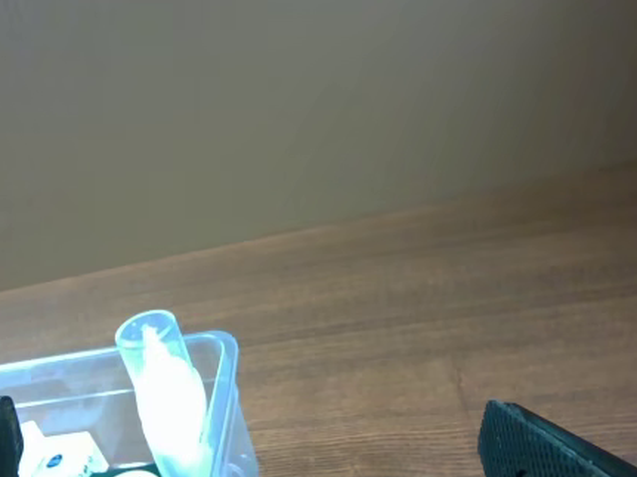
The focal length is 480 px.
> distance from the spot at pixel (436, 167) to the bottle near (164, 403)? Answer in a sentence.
A string stretched from the spot at pixel (436, 167) to the bottle near (164, 403) would measure 462mm.
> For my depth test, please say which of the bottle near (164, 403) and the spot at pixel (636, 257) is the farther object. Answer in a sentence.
Measured from the camera, the farther of the bottle near (164, 403) and the spot at pixel (636, 257) is the spot at pixel (636, 257).
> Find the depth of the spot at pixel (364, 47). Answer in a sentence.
Relative to the camera, the spot at pixel (364, 47) sits at a depth of 528mm.
